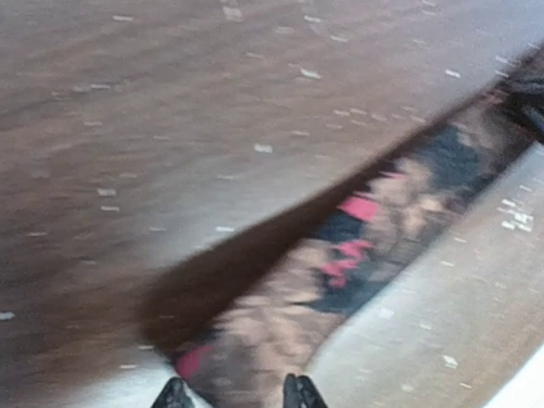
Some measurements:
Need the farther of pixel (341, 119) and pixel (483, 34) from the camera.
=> Pixel (483, 34).
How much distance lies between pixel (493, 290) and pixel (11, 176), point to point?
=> 24.7 cm.
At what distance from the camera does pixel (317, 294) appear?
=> 16.1 cm.
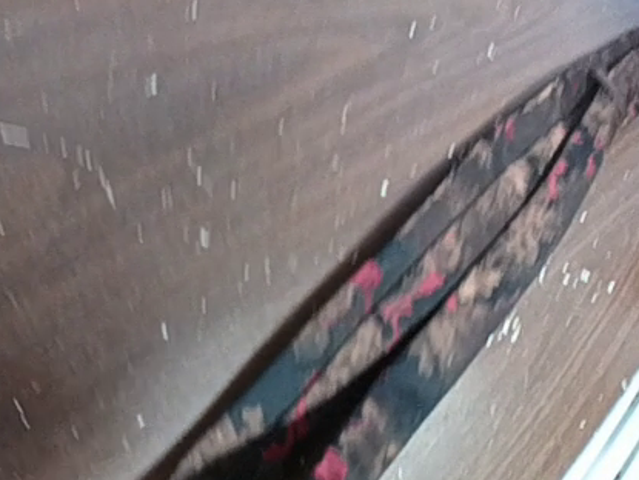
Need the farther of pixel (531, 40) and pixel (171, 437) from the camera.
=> Pixel (531, 40).
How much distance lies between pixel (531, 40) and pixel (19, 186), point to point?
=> 34.8 cm.
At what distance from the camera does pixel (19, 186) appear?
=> 17.1 cm.
